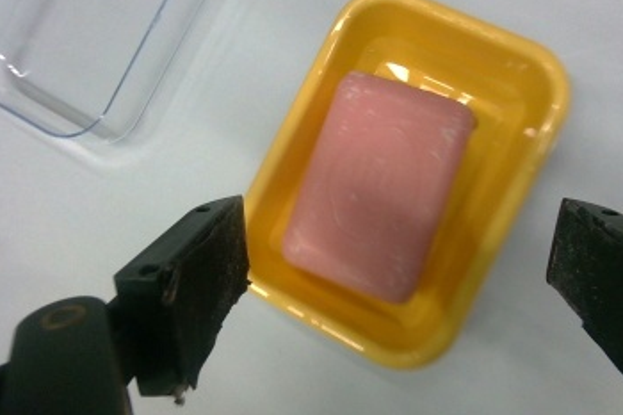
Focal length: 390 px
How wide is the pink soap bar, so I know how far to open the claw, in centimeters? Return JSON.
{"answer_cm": 5.1}

